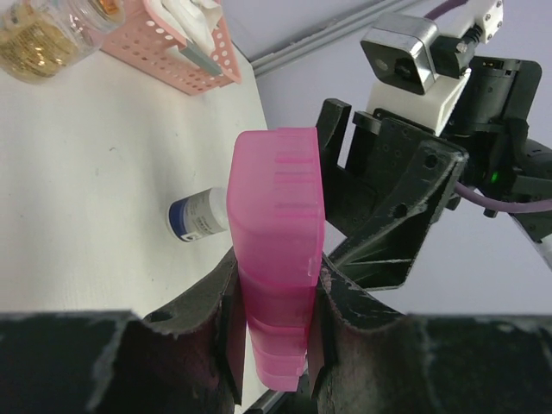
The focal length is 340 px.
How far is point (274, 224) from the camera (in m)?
0.081
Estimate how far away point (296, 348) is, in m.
0.127
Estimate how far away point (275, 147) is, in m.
0.095
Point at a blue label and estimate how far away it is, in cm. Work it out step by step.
Position in the image: (200, 216)
Edges: (187, 198), (200, 237)
Span in pixels = √((200 − 187)² + (237 − 198)²) = 41 px
Actual span ≈ 4.6 cm
Distance = focal length × actual span ÷ span in pixels = 340 × 4.6 ÷ 41 = 38.1 cm
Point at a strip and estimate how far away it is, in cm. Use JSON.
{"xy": [278, 234], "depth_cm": 8.2}
